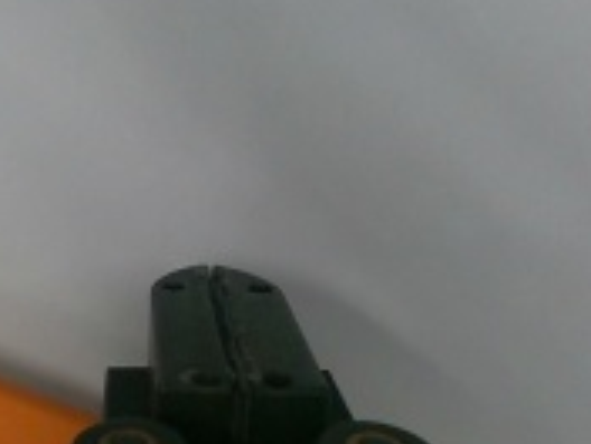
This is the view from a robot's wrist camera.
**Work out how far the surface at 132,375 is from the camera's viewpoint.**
Somewhere near 84 millimetres.

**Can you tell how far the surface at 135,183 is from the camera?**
Roughly 112 millimetres.

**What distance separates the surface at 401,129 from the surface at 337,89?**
I get 12 millimetres.

